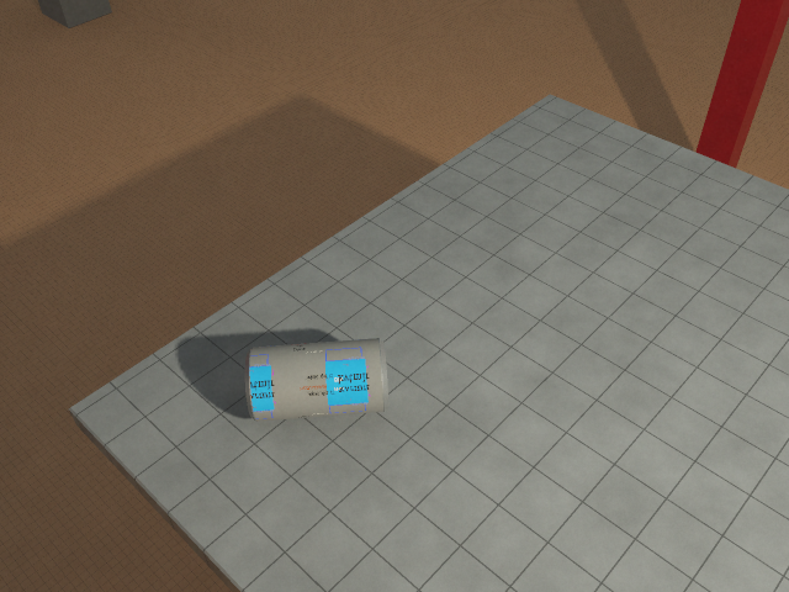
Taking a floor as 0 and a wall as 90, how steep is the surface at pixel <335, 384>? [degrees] 49°
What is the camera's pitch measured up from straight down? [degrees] 46°
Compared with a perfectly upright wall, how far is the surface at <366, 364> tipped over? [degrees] 67°
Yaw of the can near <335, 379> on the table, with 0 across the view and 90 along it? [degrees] 5°
